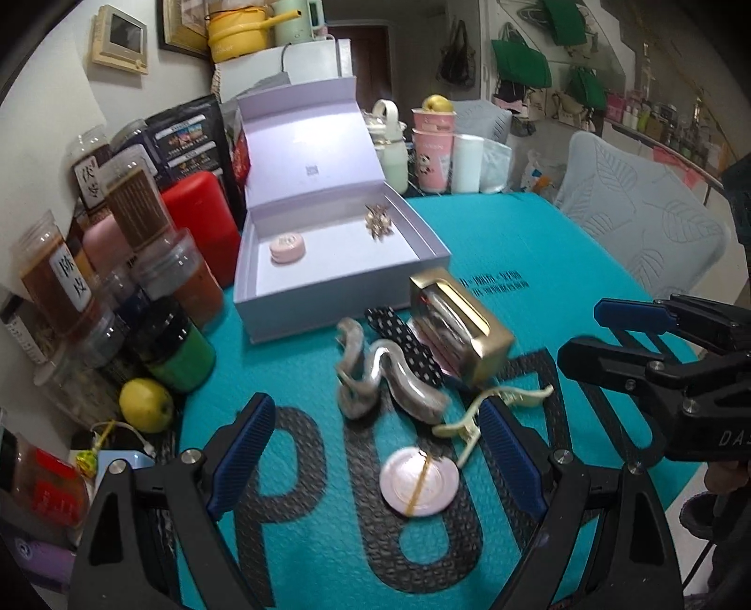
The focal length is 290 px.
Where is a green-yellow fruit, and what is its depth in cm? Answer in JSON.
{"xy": [147, 407], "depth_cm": 19.1}
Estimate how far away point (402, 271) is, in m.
0.28
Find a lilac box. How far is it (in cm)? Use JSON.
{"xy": [317, 172], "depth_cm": 41.2}
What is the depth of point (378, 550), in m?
0.15
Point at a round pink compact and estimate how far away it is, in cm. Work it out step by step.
Location: (287, 248)
Edge pixels: (270, 252), (304, 245)
Apparent size = √((304 - 270)² + (252 - 245)²) = 35 px
Actual size ≈ 4.7 cm
Depth = focal length · actual size / apparent size = 290 · 4.7 / 35 = 38.9 cm
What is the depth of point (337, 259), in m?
0.38
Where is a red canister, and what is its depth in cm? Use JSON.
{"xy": [196, 204], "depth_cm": 27.6}
